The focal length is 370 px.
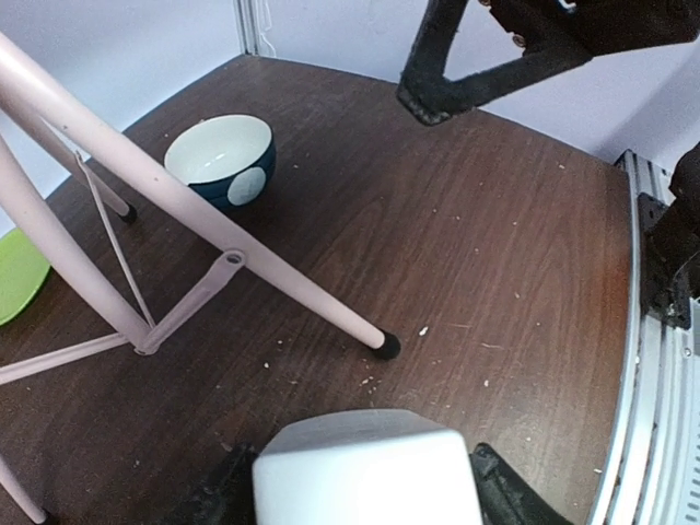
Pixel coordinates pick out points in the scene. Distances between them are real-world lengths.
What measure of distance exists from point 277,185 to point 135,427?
273mm

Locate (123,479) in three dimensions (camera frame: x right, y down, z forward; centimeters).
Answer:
(-17.7, 15.4, 20.7)

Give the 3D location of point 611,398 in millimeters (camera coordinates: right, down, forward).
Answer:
(212, 105, 248)

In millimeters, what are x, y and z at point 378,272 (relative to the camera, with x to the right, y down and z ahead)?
(16, -1, 317)

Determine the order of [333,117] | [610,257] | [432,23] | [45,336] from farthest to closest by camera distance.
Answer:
[333,117]
[610,257]
[45,336]
[432,23]

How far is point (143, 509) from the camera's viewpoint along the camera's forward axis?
0.197 metres

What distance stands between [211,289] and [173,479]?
0.526ft

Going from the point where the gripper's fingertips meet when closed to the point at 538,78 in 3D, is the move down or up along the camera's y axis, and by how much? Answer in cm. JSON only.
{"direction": "up", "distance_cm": 11.9}

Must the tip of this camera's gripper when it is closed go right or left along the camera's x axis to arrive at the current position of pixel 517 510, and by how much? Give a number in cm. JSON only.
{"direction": "right", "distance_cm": 3.1}

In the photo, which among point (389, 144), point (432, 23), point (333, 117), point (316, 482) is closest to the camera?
point (316, 482)

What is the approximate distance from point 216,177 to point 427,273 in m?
0.240

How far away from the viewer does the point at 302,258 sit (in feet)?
1.065

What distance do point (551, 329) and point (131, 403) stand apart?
354 millimetres

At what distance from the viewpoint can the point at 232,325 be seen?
0.937 feet

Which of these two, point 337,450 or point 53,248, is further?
point 53,248

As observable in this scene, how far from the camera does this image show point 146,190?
0.119 metres

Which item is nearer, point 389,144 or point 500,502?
point 500,502

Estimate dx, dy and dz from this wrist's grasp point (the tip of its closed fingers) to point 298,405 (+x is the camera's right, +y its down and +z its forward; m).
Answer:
(-0.045, 0.041, 0.158)

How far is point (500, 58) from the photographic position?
0.458 m

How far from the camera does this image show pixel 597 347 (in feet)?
0.905

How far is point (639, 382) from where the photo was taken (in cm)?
25.6

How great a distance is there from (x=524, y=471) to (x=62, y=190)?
24.11 inches

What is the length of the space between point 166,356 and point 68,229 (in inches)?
9.52

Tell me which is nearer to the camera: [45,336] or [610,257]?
[45,336]

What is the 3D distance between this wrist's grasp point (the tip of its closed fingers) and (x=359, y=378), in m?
0.172

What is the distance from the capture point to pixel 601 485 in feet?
0.684

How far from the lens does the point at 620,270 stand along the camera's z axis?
32.4cm
